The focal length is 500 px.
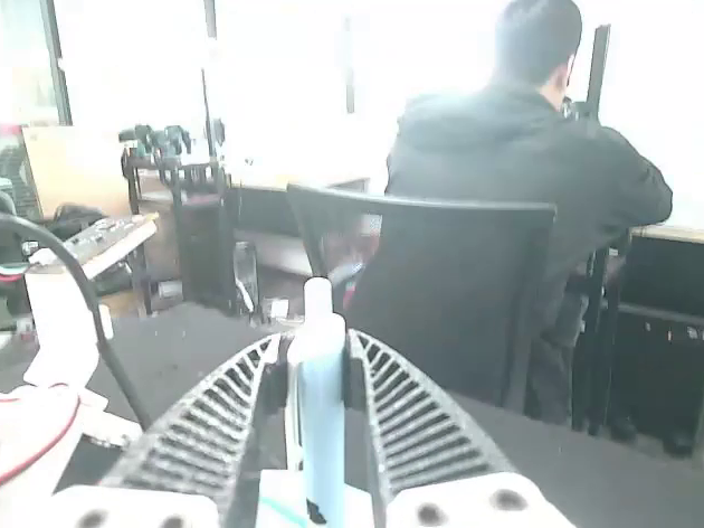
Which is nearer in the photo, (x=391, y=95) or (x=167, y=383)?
(x=167, y=383)

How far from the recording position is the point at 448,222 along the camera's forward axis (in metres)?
0.743

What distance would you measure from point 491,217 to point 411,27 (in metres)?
1.830

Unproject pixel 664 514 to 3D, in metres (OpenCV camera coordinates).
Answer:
(0.231, 0.185, 0.368)

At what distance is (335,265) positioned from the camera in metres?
0.907

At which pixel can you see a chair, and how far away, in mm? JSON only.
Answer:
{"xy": [441, 286], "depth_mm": 791}

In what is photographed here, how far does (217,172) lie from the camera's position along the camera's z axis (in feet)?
7.186

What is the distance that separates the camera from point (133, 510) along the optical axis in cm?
7.3

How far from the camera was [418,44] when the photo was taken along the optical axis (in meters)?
2.248

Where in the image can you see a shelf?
(162,218)

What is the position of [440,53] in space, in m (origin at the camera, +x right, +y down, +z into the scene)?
(0.384, -0.911, 2.179)

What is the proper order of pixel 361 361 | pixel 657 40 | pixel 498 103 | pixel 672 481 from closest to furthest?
pixel 361 361 < pixel 672 481 < pixel 498 103 < pixel 657 40

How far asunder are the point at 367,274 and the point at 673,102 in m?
1.345

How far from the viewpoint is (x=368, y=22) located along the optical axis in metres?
2.383

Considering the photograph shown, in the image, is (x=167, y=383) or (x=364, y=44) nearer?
(x=167, y=383)

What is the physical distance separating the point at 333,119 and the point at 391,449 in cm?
262.3

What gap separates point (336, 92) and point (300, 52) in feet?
1.030

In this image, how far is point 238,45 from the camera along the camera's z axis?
2848 mm

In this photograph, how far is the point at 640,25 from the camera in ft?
5.241

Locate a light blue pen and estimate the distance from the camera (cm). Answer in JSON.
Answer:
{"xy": [321, 420], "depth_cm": 13.2}
